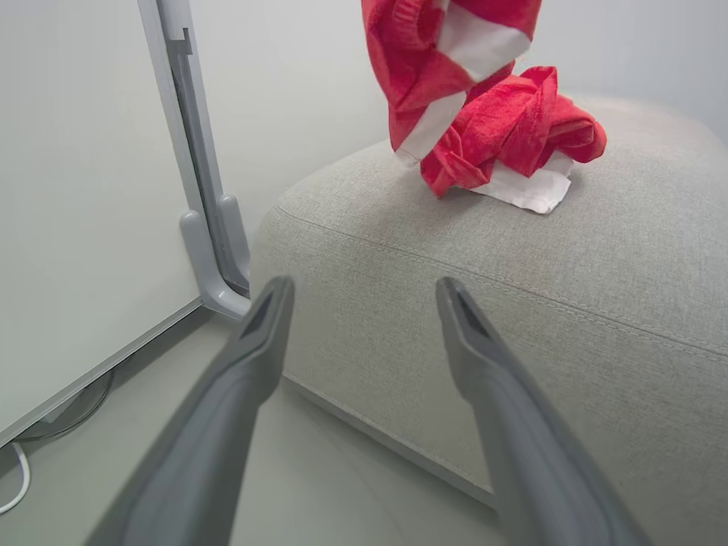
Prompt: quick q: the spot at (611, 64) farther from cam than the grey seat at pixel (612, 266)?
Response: Yep

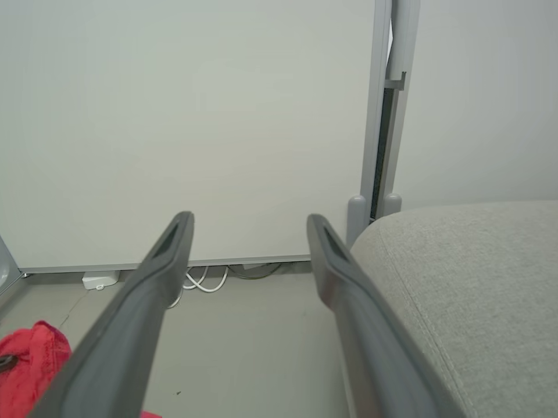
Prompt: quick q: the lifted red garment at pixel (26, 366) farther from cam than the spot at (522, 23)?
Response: Nope

